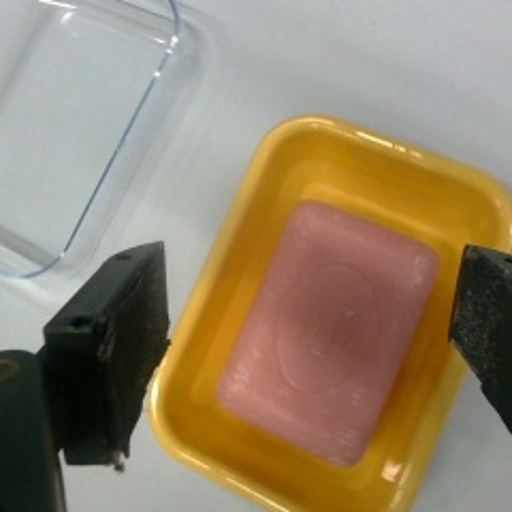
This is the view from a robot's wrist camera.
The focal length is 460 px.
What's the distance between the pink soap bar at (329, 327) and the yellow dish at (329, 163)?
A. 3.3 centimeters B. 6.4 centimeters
B
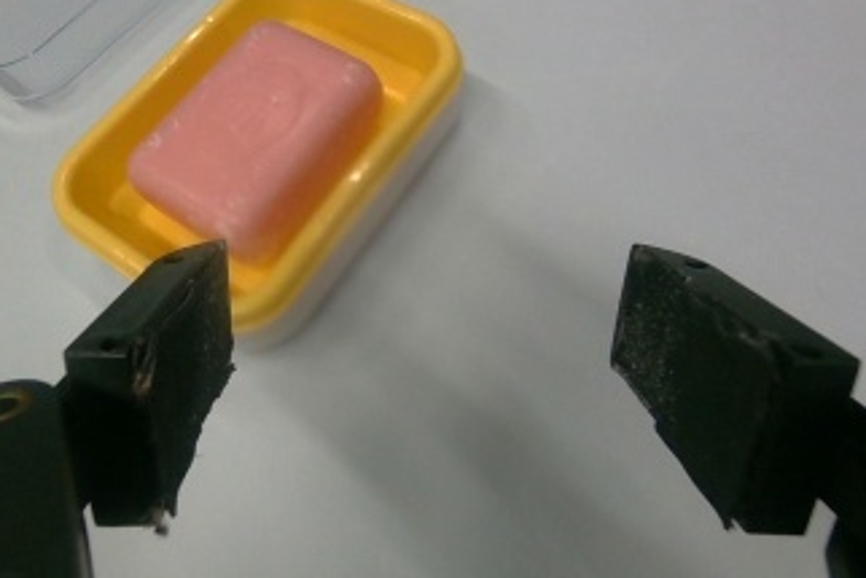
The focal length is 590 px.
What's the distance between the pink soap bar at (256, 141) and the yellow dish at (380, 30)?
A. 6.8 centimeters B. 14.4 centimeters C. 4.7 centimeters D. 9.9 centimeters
A
